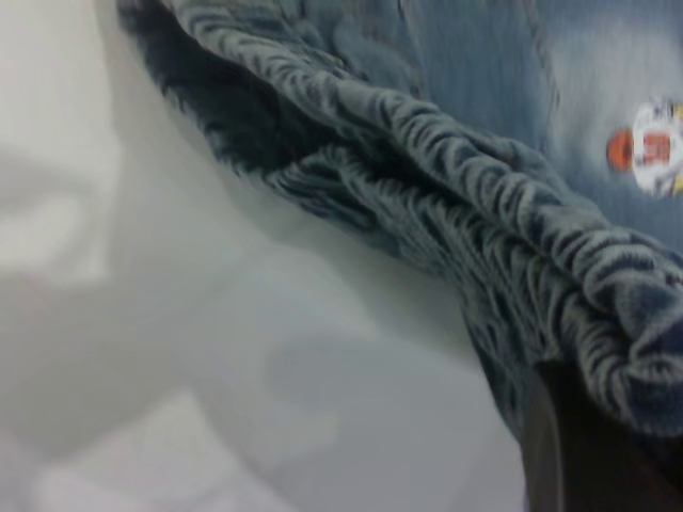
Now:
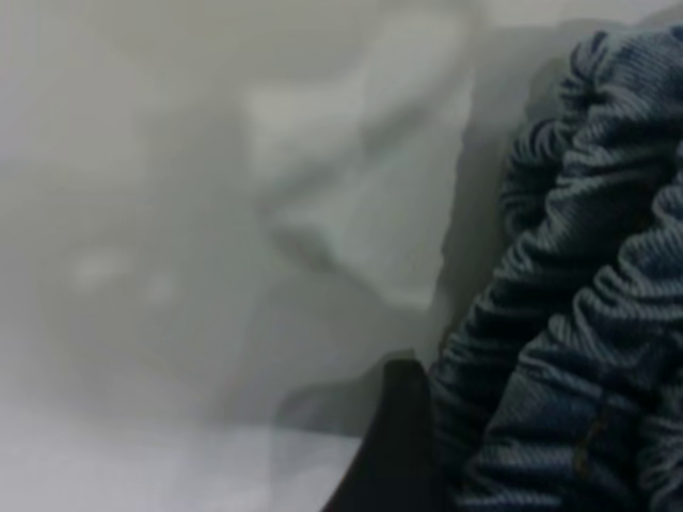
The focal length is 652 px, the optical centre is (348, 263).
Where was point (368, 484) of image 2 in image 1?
on the gripper
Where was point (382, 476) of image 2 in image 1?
on the gripper
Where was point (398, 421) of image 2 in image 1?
on the gripper
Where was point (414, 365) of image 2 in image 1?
on the gripper
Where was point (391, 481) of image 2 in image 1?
on the gripper
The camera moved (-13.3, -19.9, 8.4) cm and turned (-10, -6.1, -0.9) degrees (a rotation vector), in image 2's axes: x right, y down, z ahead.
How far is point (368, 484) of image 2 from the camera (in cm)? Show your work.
Match in image 1: it moves with the camera, so can't triangulate
Depth by eye ~ 8.6 cm
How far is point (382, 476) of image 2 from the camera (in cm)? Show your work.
Match in image 1: it moves with the camera, so can't triangulate
Depth by eye ~ 8.8 cm
